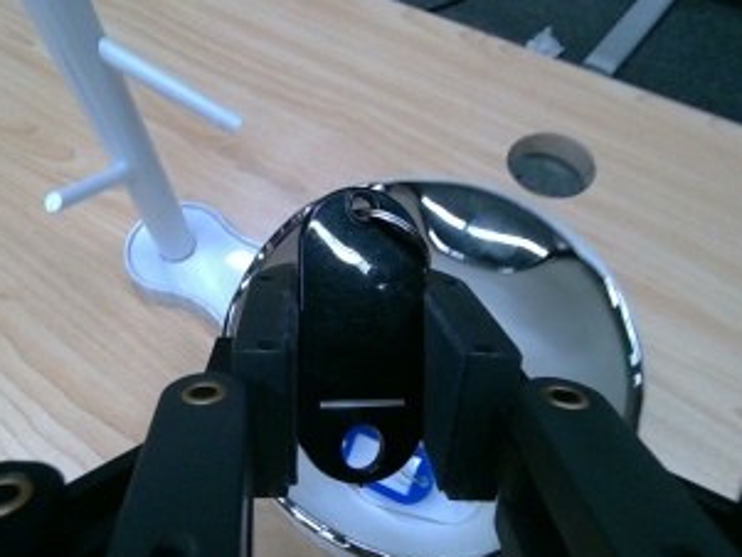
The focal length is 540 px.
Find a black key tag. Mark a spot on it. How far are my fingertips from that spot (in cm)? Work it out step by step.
Where the fingertips would meet: at (352, 324), depth ≈ 11.2 cm
Black key tag: at (363, 247), depth ≈ 10.0 cm
Ahead = object depth − fingertip depth = 10.0 − 11.2 = -1.2 cm
Right of the fingertips ≈ 0.1 cm
Down from the fingertips ≈ -1.5 cm
Distance = √(ahead² + right² + down²) = √((-1.2)² + 0.1² + (-1.5)²) = 1.9 cm
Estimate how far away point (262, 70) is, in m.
0.369
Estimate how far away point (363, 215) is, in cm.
10.3
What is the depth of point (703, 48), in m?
1.173
